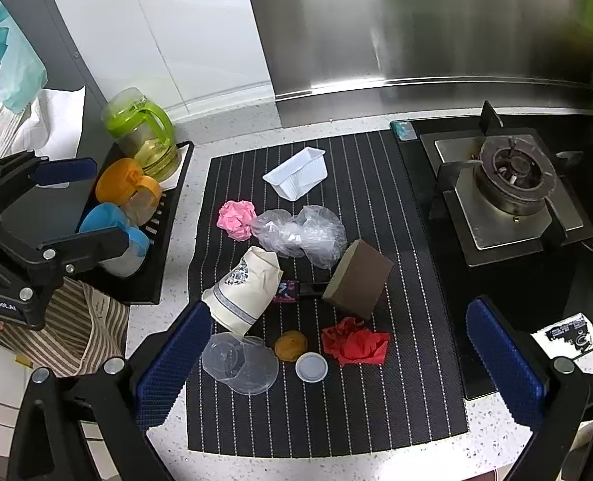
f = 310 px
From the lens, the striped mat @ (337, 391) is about 28.6 centimetres away.
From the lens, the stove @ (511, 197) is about 30.1 centimetres away.
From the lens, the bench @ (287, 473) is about 25.0 centimetres away.
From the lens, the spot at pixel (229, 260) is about 38.3 centimetres away.
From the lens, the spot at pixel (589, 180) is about 31.4 centimetres away.
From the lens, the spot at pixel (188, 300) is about 37.1 centimetres away.
